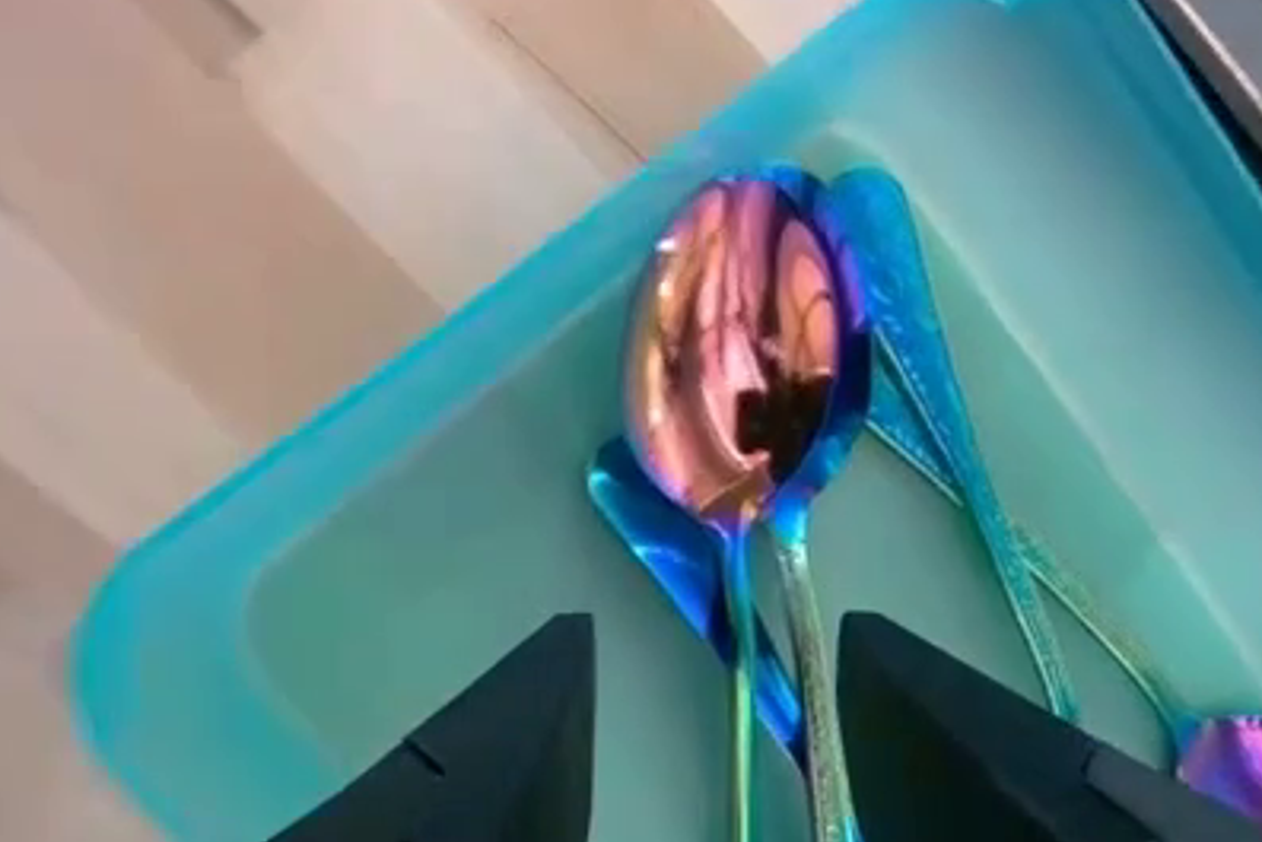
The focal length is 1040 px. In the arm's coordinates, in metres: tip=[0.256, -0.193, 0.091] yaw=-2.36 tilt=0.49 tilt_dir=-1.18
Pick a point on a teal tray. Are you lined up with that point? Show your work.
Teal tray: at (1215, 468)
Where the gripper would land: (600, 636)
Gap right in the image ≈ 0.143 m
Gap up in the image ≈ 0.038 m
Image right, in the arm's axes = (cos(yaw), sin(yaw)) = (cos(-2.36), sin(-2.36)) = (-0.710, -0.704)
Image up, in the arm's axes = (-sin(yaw), cos(yaw)) = (0.704, -0.710)
Move = gap right × image right + gap up × image up = 0.143 × (-0.710, -0.704) + 0.038 × (0.704, -0.710) = (-0.075, -0.128) m
Target = tip + move = (0.256, -0.193) + (-0.075, -0.128) = (0.181, -0.321) m
Length of the move = √((-0.075)² + (-0.128)²) = 0.148 m
Lined up (within 0.02 m)? 0.148 ≥ 0.02, so no
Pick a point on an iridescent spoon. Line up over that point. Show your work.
Iridescent spoon: at (729, 341)
Where the gripper would land: (600, 636)
Gap right in the image ≈ 0.018 m
Gap up in the image ≈ 0.054 m
Image right, in the arm's axes = (cos(yaw), sin(yaw)) = (cos(-2.36), sin(-2.36)) = (-0.710, -0.704)
Image up, in the arm's axes = (-sin(yaw), cos(yaw)) = (0.704, -0.710)
Move = gap right × image right + gap up × image up = 0.018 × (-0.710, -0.704) + 0.054 × (0.704, -0.710) = (0.025, -0.051) m
Target = tip + move = (0.256, -0.193) + (0.025, -0.051) = (0.281, -0.244) m
Length of the move = √(0.025² + (-0.051)²) = 0.057 m
Lined up already (within 0.02 m)? 0.057 ≥ 0.02, so no
